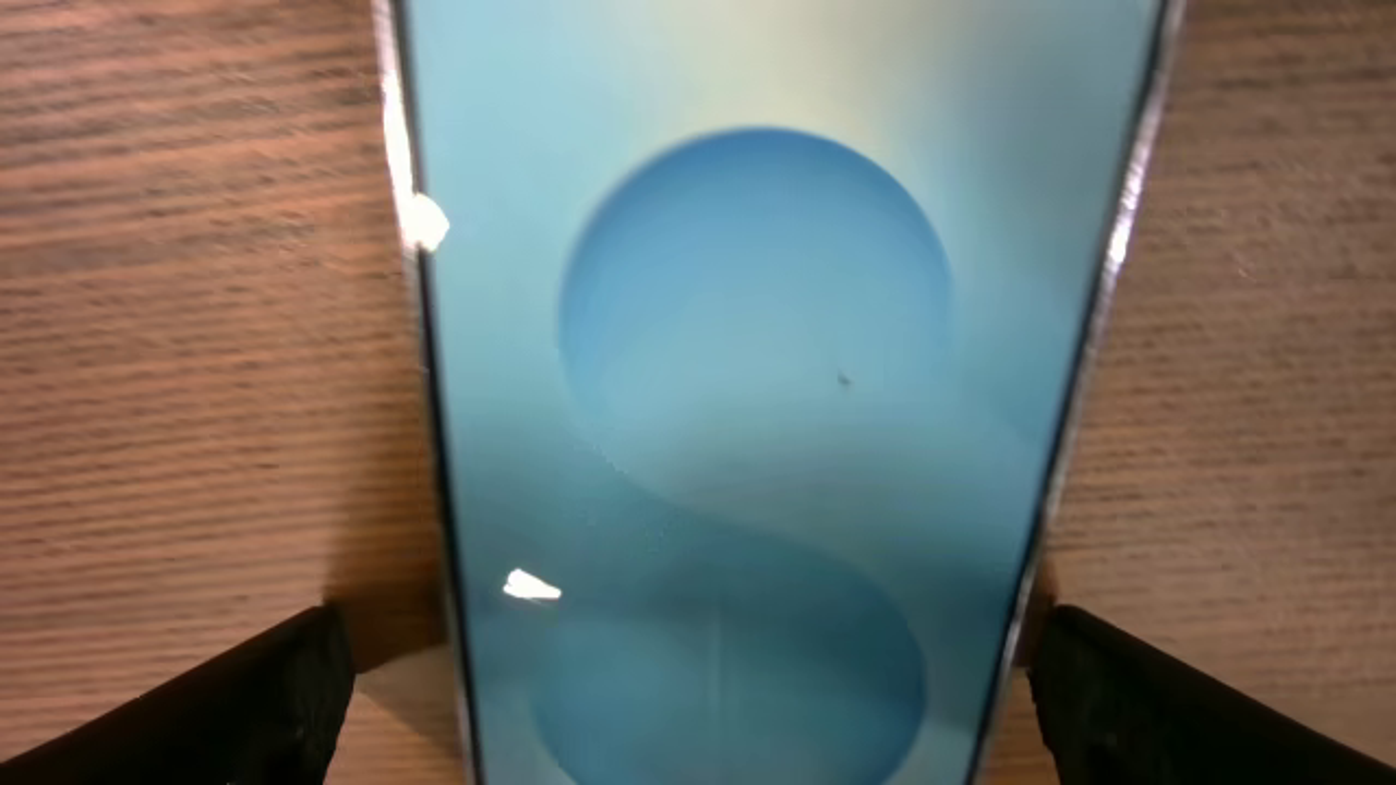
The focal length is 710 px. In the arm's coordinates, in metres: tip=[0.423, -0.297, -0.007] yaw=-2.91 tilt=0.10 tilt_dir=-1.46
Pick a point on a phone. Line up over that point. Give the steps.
Phone: pixel (788, 197)
Where the gripper would land: (692, 644)
Gap right in the picture ~ 0.010 m
Gap up in the picture ~ 0.058 m
Picture right, in the arm's axes = (cos(yaw), sin(yaw)) = (cos(-2.91), sin(-2.91)) = (-0.973, -0.230)
Picture up, in the arm's axes = (-sin(yaw), cos(yaw)) = (0.230, -0.973)
Move = gap right * picture right + gap up * picture up = 0.010 * (-0.973, -0.230) + 0.058 * (0.230, -0.973) = (0.004, -0.059) m
Goal = tip + move = (0.423, -0.297) + (0.004, -0.059) = (0.427, -0.356) m
Distance to move = sqrt(0.004**2 + (-0.059)**2) = 0.059 m
Lined up before moving (within 0.02 m)? 0.059 >= 0.02, so no
